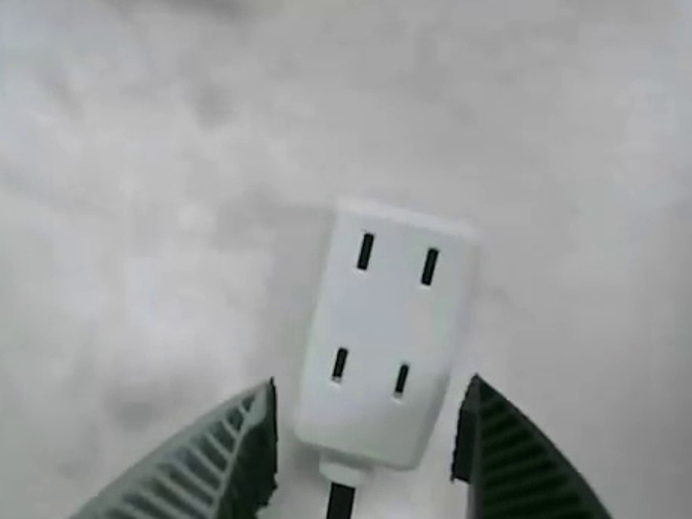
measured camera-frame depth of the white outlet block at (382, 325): 12 cm
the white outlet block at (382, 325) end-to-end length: 5 cm
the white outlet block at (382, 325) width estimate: 3 cm
